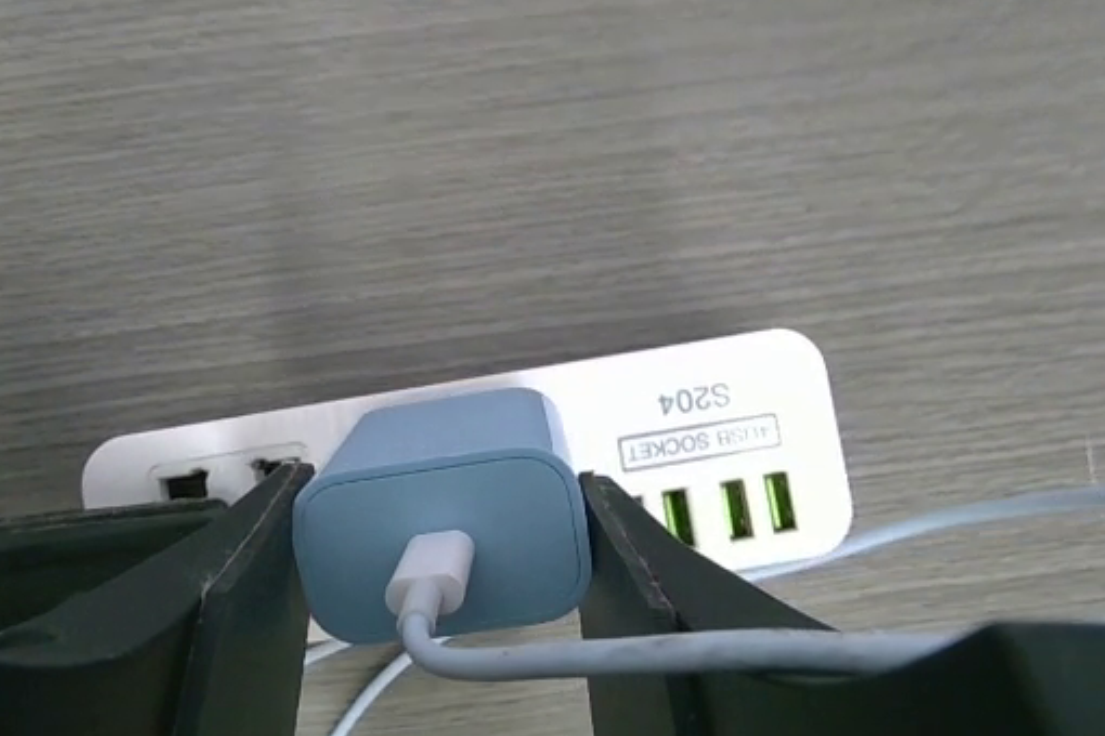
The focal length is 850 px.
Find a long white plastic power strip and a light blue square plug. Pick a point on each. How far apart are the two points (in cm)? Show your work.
Long white plastic power strip: pixel (698, 408), depth ≈ 17.4 cm
Light blue square plug: pixel (443, 505), depth ≈ 11.8 cm
Difference in the image plane ≈ 5.3 cm
Depth difference = 17.4 − 11.8 = 5.6 cm
Straight-line distance = √(difference in the image plane² + depth difference²) = √(5.3² + 5.6²) = 7.7 cm
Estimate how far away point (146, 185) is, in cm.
20.9
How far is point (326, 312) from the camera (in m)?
0.207
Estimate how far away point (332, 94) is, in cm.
21.1
